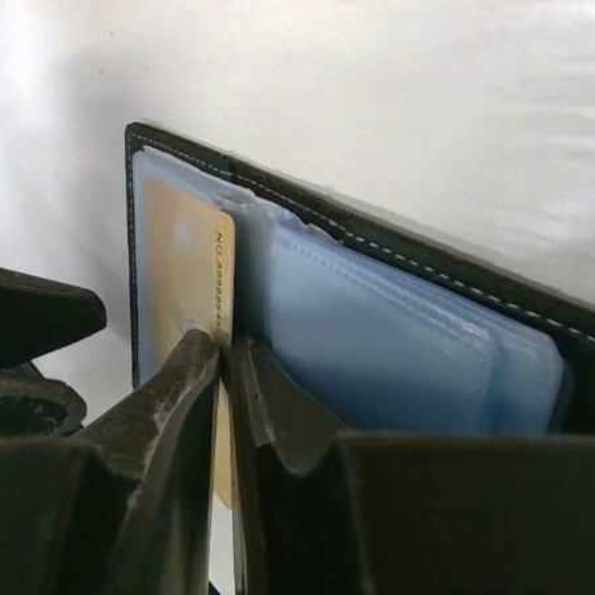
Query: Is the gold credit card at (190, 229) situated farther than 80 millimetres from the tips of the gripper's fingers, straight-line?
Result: nope
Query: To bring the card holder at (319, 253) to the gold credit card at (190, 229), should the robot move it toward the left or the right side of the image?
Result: left
